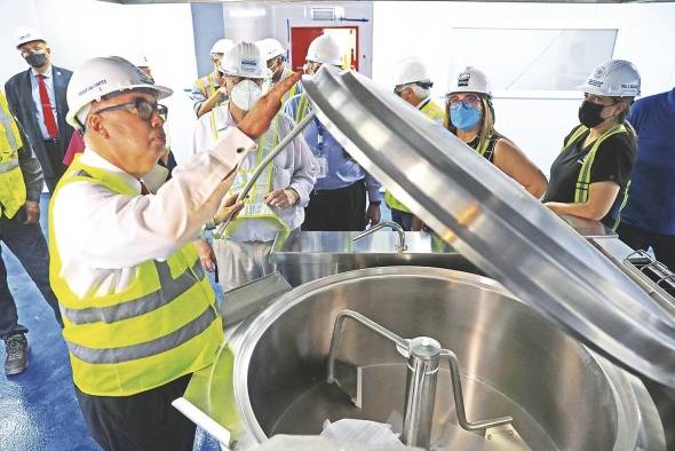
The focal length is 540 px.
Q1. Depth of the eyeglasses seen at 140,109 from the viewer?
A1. Somewhere near 1.35 meters.

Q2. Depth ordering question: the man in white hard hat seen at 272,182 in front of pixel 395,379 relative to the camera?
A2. No.

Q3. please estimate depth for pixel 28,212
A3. The depth is 2.59 meters.

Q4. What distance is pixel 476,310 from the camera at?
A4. I'd say 1.58 meters.

